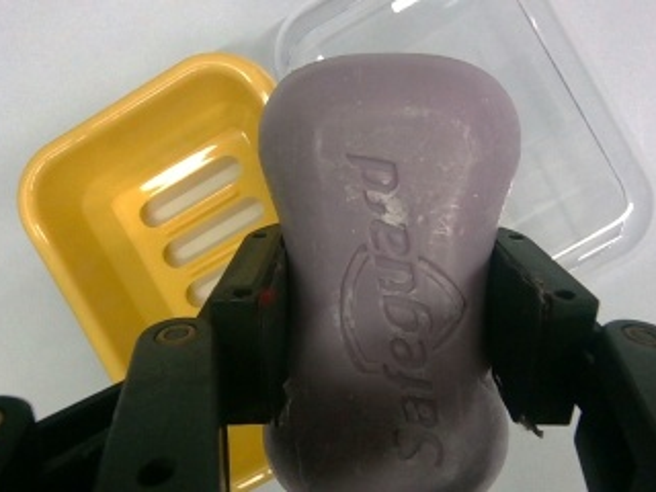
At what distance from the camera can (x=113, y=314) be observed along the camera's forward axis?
150mm

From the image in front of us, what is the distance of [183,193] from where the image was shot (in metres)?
0.168

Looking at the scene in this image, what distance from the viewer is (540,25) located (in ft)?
0.549

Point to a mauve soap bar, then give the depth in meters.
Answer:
(390, 236), 0.079 meters

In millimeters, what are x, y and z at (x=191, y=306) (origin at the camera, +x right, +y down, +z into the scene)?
(-51, 23, 168)

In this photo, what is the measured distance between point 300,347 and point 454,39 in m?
0.141

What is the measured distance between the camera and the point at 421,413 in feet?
0.251

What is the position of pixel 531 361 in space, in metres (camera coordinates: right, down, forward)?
(0.034, 0.019, 0.072)

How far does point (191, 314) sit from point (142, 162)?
58 mm

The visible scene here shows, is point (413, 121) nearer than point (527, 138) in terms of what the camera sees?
Yes

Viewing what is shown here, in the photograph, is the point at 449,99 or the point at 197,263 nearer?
the point at 449,99

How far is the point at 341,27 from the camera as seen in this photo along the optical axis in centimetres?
17.2

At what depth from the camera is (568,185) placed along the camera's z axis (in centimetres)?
16.9

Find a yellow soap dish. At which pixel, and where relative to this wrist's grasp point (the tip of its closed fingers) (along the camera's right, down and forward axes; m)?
[101,206], offset (-0.096, -0.021, 0.051)

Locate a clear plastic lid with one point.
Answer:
(564, 154)

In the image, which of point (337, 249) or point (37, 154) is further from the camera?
point (37, 154)

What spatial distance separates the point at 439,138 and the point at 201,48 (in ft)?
0.440

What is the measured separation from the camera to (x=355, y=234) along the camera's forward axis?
0.260 feet

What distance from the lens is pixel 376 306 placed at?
78mm

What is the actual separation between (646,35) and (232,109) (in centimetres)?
15.9
